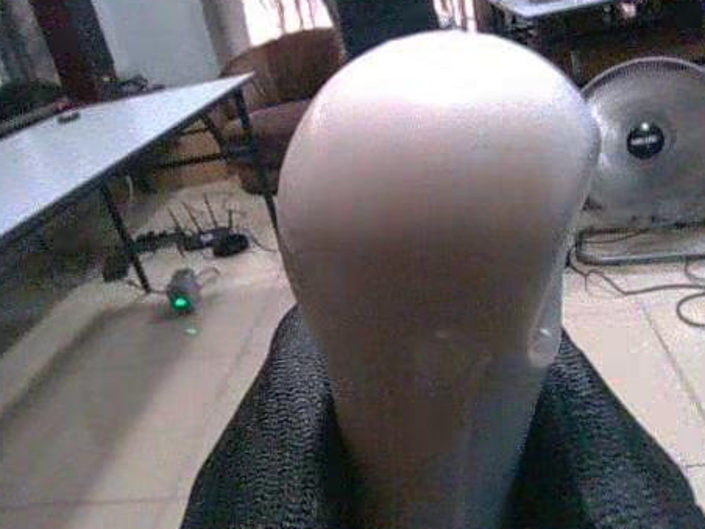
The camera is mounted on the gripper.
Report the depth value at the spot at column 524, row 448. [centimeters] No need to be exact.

Around 7cm.

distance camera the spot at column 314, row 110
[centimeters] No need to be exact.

The depth is 7cm.

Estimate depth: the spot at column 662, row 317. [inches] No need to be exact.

Its depth is about 55in.

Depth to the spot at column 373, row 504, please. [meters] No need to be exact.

About 0.06m from the camera.

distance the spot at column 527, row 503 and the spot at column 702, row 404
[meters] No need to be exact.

My estimate is 1.24m.

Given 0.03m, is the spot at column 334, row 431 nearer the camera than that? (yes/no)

No.

